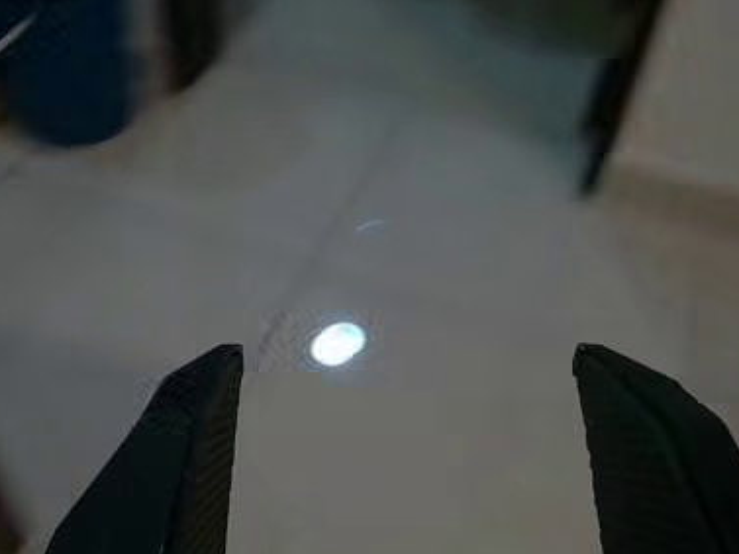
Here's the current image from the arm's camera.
What's the camera's distance to the spot at (698,521), in millimetres? Number only.
76
Depth-wise, which is further back, the spot at (175,494) or the spot at (349,318)?
spot at (349,318)
From the camera's point of view, is the spot at (610,355) more than 200 mm away?
no
How much is the distance from the spot at (306,265) to the spot at (638,67), in millimetres? Number only.
543
The spot at (638,67) — depth, in millimetres? Number only.
1137
Could you tell me how far apart the spot at (349,318) and the spot at (698,521) really are, in millimetres? Number only.
960
please estimate depth for the spot at (306,265)
I need it in millimetres. Number only.
1097
